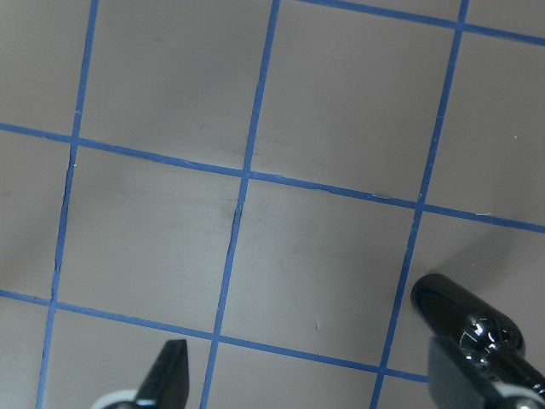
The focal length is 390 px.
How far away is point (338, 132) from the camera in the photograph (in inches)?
20.83

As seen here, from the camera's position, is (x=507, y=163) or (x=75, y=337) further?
(x=75, y=337)

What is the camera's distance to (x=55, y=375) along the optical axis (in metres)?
0.578

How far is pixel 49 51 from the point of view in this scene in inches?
21.02

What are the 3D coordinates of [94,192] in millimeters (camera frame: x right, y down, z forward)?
(-254, -15, 550)

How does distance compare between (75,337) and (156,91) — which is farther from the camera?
(75,337)

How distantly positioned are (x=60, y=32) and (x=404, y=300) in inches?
23.50

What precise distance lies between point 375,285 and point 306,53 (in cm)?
32.8

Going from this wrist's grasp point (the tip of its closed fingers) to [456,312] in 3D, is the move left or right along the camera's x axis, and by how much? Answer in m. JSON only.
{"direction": "right", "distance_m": 0.181}

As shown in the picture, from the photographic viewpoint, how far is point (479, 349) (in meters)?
0.379

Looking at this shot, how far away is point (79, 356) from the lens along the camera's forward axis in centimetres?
57.4

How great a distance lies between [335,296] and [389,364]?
0.125 metres

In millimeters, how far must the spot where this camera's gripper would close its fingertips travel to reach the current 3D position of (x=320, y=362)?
437

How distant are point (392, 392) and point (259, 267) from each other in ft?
0.854

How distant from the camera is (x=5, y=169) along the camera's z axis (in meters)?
0.552

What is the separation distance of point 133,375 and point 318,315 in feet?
0.934

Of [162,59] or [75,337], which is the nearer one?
[162,59]

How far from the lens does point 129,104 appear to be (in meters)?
0.536

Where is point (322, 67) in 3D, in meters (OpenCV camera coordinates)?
(0.061, -0.180, 0.522)

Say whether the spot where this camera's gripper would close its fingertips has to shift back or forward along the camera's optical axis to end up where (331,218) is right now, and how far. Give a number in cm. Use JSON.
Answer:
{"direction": "forward", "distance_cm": 38.0}

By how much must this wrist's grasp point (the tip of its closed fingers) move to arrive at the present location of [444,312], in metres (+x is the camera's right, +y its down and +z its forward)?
(0.177, 0.063, 0.281)

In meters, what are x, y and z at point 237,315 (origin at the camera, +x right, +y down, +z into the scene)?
(-0.055, 0.159, 0.559)

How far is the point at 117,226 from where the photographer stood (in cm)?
55.3

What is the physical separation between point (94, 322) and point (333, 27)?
1.730 ft

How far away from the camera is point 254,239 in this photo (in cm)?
54.8
